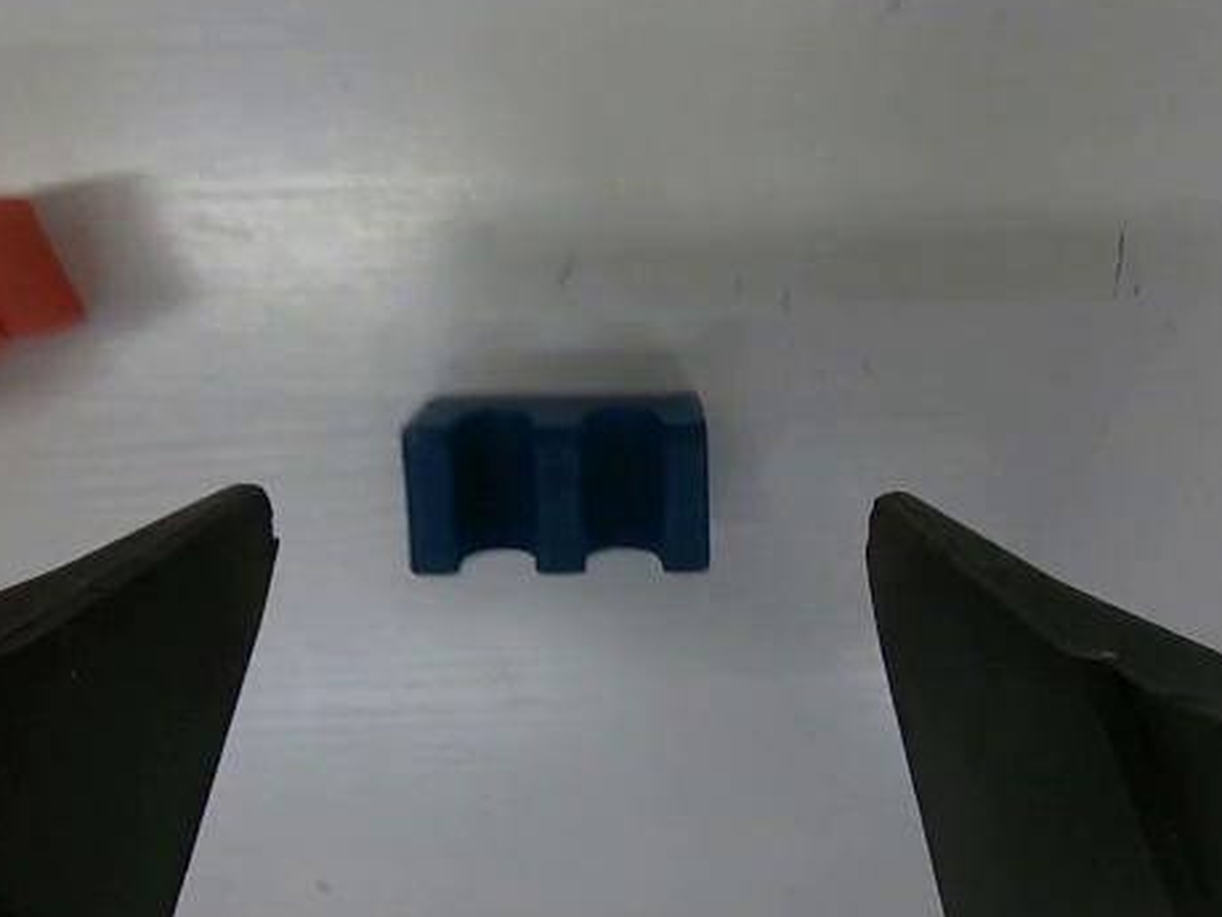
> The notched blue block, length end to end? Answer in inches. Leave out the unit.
2.3
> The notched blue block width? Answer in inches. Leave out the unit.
1.4
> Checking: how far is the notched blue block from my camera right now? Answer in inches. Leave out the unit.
7.9
